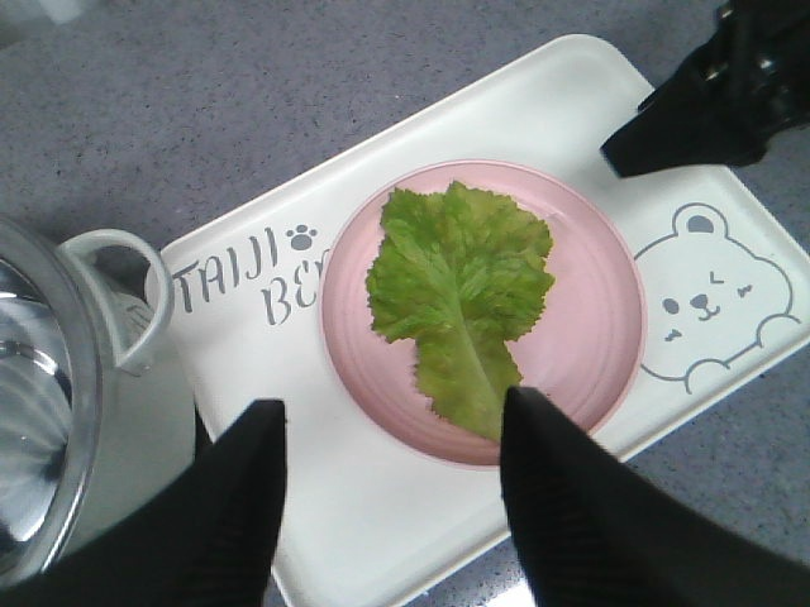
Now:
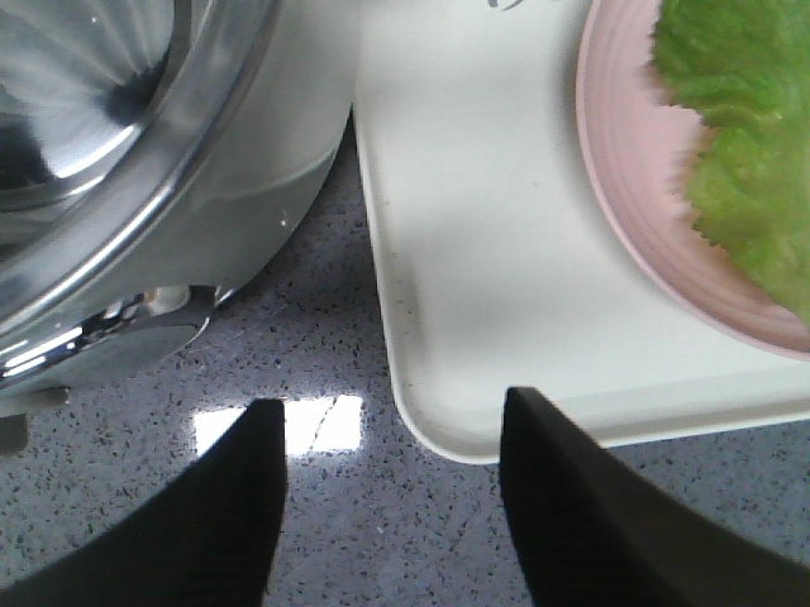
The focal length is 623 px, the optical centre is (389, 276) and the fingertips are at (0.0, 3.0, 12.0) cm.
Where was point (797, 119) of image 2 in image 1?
[457, 325]
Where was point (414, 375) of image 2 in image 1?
[302, 585]
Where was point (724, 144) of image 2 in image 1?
[425, 355]
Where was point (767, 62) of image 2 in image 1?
[432, 298]
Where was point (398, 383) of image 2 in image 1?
[287, 593]
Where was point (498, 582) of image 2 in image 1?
out of view
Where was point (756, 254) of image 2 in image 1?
[461, 413]
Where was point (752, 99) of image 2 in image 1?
[430, 323]
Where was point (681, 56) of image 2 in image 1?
[388, 311]
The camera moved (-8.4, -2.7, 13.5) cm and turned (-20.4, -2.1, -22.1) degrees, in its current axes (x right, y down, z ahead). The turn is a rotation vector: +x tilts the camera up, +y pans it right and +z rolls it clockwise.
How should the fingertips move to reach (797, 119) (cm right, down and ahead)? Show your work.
In image 1: (457, 325)
Lens distortion: small
Corrected for the turn = (457, 325) rotated by (20.4, 2.1, 22.1) degrees = (501, 132)
Shift in x = 501 − 797 = -296 px
Pixels from centre = 501 − 389 = 112 px
Depth = (focal length × move right − pixels from centre × move ahead) / shift = (623 × (-8.4) − 112 × 13.5) / (-296) = (-5233.2 − 1512) / (-296) = -6745.2 / (-296) = 22.8 cm
Right of the camera = (x − centre x) × depth / focal length = (797 − 389) × 22.8 / 623 = 14.9 cm
Down from the camera = (y − centre y) × depth / focal length = (119 − 276) × 22.8 / 623 = -5.7 cm
From the fingertips = (right, down, depth) − fingertips = (14.9, -5.7, 22.8) − (0.0, 3.0, 12.0) = (14.9, -8.7, 10.8) cm
Between the fingers? no
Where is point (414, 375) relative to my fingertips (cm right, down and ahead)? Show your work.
In image 1: (302, 585)
Lens distortion: small
Corrected for the turn = (302, 585) rotated by (20.4, 2.1, 22.1) degrees = (272, 301)
Shift in x = 272 − 414 = -142 px
Pixels from centre = 272 − 389 = -117 px
Depth = (focal length × move right − pixels from centre × move ahead) / shift = (623 × (-8.4) − (-117) × 13.5) / (-142) = (-5233.2 − (-1579.5)) / (-142) = -3653.7 / (-142) = 25.7 cm
Right of the camera = (x − centre x) × depth / focal length = (414 − 389) × 25.7 / 623 = 1.0 cm
Down from the camera = (y − centre y) × depth / focal length = (375 − 276) × 25.7 / 623 = 4.1 cm
From the fingertips = (right, down, depth) − fingertips = (1.0, 4.1, 25.7) − (0.0, 3.0, 12.0) = (1.0, 1.1, 13.7) cm
Between the fingers? no
